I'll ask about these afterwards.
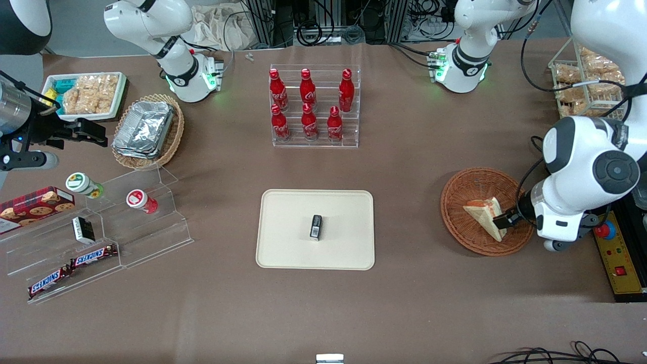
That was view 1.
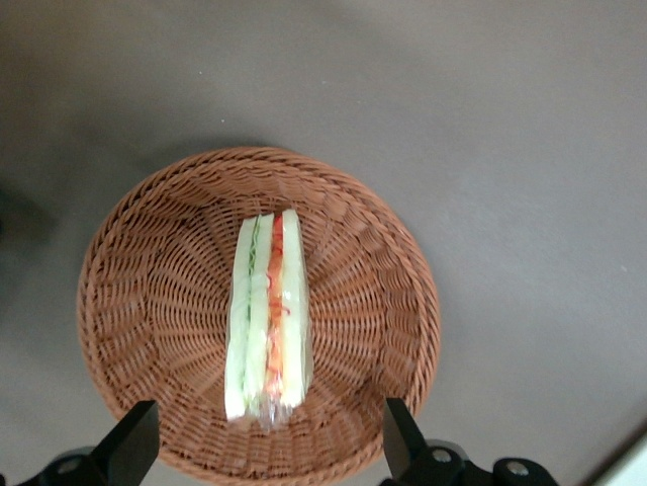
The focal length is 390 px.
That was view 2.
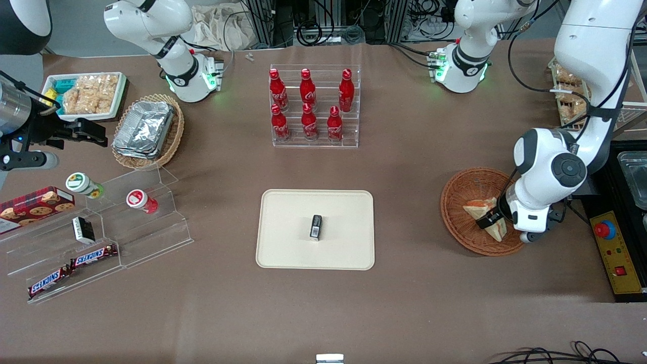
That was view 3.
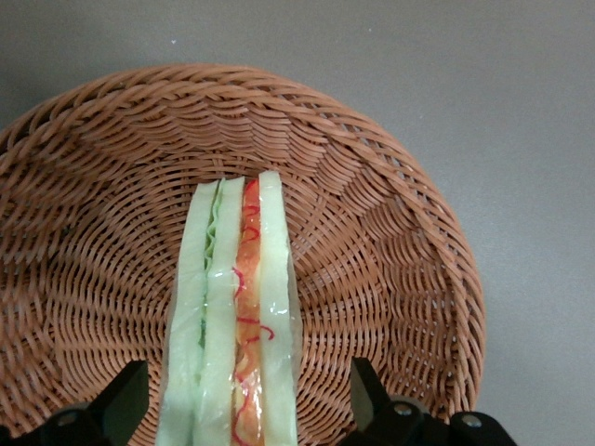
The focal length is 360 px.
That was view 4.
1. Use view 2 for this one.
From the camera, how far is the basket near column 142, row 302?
About 35.1cm from the camera.
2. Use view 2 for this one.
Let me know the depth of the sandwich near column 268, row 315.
Its depth is about 26.1cm.
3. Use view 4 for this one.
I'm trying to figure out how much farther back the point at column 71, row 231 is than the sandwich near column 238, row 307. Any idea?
The point at column 71, row 231 is farther by 6.6cm.
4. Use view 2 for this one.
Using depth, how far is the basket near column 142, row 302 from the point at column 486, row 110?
roughly 33.9cm
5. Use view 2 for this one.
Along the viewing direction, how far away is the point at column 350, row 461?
Roughly 32.6cm from the viewpoint.
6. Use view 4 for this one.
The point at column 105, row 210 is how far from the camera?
21.0cm.
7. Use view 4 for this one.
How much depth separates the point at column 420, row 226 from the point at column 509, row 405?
Around 8.0cm, I think.
